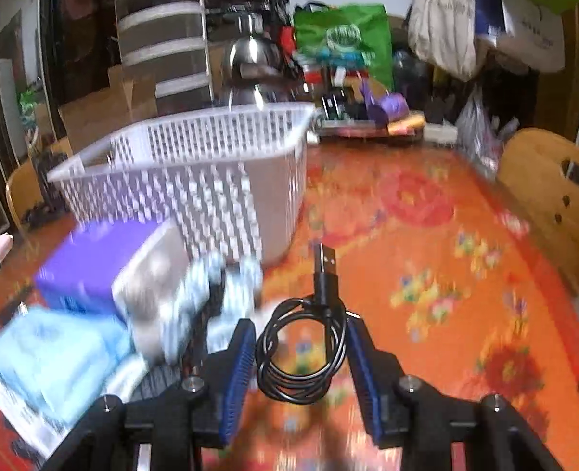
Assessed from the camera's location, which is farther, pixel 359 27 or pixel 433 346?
pixel 359 27

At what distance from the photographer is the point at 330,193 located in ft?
1.389

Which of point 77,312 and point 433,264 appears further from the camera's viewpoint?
point 433,264

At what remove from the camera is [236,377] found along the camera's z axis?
8.2 cm

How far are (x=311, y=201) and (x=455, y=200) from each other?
220 mm

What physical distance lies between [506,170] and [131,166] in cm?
77.4

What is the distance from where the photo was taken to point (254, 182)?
234 millimetres

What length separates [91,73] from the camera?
98.6cm

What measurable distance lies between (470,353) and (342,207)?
0.247 m

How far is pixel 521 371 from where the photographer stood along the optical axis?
16.5 centimetres

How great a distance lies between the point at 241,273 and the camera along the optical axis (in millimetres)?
223

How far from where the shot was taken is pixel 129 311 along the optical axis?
163 mm

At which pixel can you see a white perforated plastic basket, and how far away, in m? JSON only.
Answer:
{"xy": [207, 175], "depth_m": 0.232}

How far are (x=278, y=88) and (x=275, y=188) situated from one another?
1.146 ft

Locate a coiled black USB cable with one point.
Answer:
[301,355]

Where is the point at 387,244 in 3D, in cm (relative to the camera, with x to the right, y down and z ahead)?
(10.9, 0.9, 31.8)

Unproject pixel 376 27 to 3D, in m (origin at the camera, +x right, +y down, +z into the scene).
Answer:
(0.335, -0.833, 0.923)

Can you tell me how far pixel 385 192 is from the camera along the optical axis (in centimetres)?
41.9

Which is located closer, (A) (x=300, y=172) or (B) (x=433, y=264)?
(B) (x=433, y=264)
